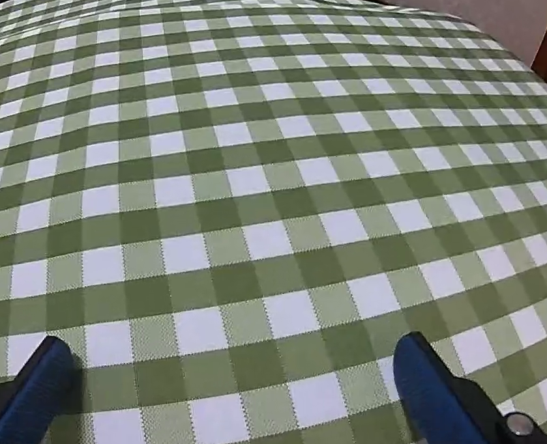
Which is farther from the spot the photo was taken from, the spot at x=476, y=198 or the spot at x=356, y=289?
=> the spot at x=476, y=198
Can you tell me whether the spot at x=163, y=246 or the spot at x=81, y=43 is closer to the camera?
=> the spot at x=163, y=246
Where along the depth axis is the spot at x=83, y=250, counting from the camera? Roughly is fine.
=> 5 inches
